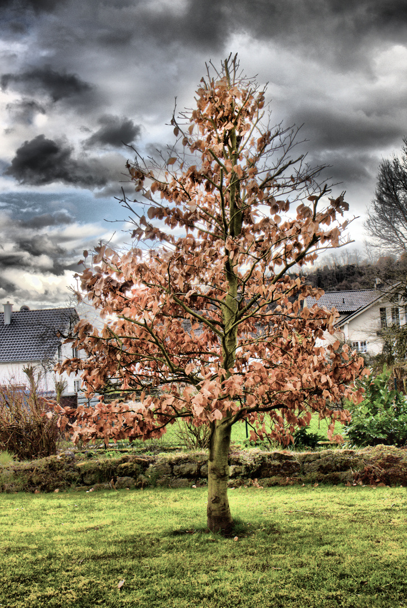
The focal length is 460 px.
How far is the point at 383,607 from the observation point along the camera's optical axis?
315 centimetres

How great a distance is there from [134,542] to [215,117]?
436 centimetres

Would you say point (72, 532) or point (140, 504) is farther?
point (140, 504)

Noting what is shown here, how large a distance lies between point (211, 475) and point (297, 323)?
1.72 meters

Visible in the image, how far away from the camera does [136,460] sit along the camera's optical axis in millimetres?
7465

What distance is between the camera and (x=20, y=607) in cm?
327

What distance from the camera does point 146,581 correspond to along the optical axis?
11.8 feet

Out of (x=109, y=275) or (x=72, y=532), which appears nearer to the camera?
(x=109, y=275)

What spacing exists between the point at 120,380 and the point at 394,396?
5.95 meters

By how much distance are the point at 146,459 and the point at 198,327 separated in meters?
3.63

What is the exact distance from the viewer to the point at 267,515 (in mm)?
5320

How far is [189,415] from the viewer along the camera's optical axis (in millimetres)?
4395

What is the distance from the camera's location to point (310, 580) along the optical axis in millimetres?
3549

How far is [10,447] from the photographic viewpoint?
8.69 meters

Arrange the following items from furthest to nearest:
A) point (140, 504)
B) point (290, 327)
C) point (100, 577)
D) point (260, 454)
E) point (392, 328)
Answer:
point (392, 328) > point (260, 454) > point (140, 504) > point (290, 327) > point (100, 577)

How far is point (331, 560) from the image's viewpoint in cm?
391

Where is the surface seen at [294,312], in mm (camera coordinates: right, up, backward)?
(889, -85, -4480)

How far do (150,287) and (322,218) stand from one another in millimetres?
1661

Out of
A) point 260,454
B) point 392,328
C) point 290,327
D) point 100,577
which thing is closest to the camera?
point 100,577

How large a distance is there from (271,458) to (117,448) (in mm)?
3904

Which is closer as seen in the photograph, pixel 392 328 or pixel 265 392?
pixel 265 392

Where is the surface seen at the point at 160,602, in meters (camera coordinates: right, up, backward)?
(-0.31, -2.13, -3.27)

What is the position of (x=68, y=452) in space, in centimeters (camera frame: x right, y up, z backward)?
(-235, -258, -794)
